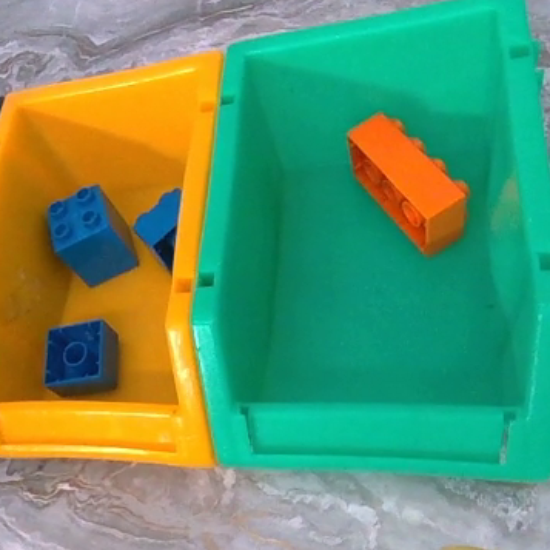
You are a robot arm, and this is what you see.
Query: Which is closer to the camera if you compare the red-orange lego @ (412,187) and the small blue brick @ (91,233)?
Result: the red-orange lego
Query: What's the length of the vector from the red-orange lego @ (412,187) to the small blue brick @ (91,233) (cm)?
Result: ~15 centimetres
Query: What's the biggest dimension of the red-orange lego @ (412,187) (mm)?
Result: ~70 millimetres
